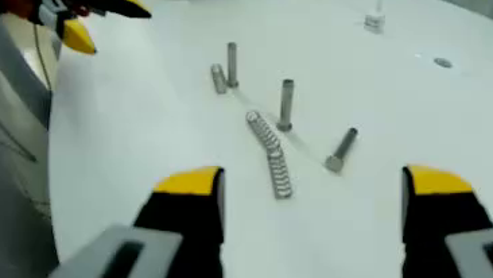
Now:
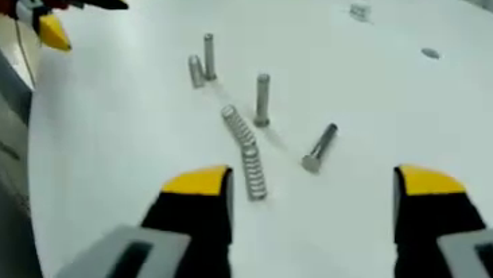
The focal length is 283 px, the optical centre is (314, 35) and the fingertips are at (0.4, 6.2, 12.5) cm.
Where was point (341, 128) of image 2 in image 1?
[361, 132]
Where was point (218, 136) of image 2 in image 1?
[242, 139]
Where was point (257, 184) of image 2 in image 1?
[283, 183]
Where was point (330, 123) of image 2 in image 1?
[351, 127]
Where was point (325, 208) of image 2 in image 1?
[346, 206]
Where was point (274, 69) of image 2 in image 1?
[295, 75]
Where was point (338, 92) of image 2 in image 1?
[356, 98]
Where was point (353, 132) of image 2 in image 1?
[372, 135]
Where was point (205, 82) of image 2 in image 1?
[227, 89]
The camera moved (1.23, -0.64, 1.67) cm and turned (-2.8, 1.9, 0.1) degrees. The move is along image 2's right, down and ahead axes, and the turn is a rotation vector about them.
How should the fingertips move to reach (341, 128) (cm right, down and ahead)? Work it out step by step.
In image 1: (361, 132)
Lens distortion: too large to triangulate
Estimated depth ~ 28.7 cm
Right of the camera ~ 2.9 cm
Down from the camera ~ 9.8 cm
From the fingertips = (right, down, depth) - fingertips = (2.9, 9.8, 28.7) - (0.4, 6.2, 12.5) = (2.5, 3.6, 16.2) cm
Between the fingers? no
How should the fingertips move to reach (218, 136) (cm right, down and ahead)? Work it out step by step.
In image 1: (242, 139)
Lens distortion: too large to triangulate
Estimated depth ~ 25.0 cm
Right of the camera ~ -9.2 cm
Down from the camera ~ 9.8 cm
From the fingertips = (right, down, depth) - fingertips = (-9.2, 9.8, 25.0) - (0.4, 6.2, 12.5) = (-9.6, 3.6, 12.5) cm
Between the fingers? no
